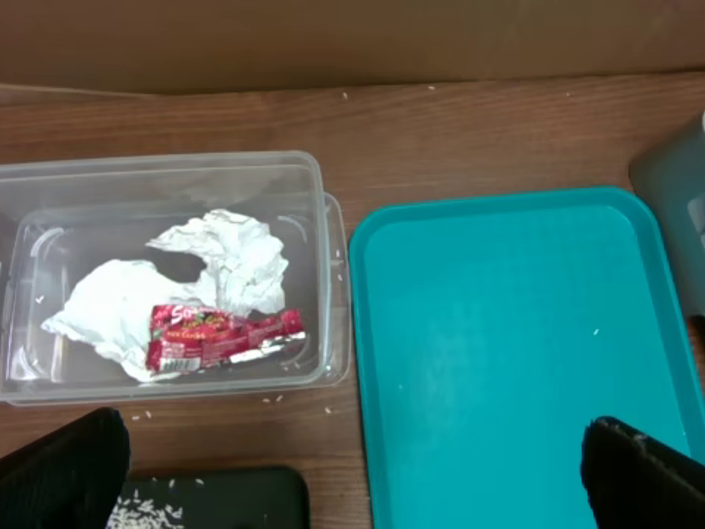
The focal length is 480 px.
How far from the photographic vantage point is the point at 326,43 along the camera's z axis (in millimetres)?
462

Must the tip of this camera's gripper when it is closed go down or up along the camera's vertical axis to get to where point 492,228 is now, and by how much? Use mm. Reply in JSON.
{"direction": "up", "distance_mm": 70}

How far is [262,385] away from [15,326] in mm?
242

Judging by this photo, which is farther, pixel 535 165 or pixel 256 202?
pixel 535 165

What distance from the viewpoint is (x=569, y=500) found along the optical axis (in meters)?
0.412

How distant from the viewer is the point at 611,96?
0.519 m

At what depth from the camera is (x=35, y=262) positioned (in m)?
0.468

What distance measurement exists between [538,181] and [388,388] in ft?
0.859

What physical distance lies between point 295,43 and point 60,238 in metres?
0.301

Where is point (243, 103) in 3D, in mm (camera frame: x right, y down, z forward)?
(-119, -174, 518)

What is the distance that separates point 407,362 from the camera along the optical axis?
44.4cm

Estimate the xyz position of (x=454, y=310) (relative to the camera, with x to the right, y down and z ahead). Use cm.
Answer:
(9.8, 4.4, 45.6)

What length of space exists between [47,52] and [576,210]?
0.545 metres

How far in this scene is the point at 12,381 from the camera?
0.438m

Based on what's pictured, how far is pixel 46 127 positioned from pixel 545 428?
1.941 feet

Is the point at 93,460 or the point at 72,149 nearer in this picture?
the point at 93,460

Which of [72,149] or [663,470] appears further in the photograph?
[72,149]

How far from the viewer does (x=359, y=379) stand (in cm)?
43.7

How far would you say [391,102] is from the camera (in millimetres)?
518

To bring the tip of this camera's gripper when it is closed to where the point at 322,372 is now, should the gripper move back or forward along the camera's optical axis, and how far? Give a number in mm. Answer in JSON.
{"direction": "forward", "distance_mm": 332}

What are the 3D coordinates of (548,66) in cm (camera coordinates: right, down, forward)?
(21.1, -21.2, 50.8)

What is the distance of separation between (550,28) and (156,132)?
41.2 cm

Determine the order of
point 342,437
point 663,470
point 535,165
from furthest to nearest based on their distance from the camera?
1. point 535,165
2. point 342,437
3. point 663,470

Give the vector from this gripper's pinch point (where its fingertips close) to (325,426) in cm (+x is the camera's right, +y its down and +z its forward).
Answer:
(-2.5, 11.4, 33.8)

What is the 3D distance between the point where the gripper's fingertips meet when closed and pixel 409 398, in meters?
0.355

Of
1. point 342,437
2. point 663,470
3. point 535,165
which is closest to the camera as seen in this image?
point 663,470

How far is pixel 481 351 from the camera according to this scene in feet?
1.461
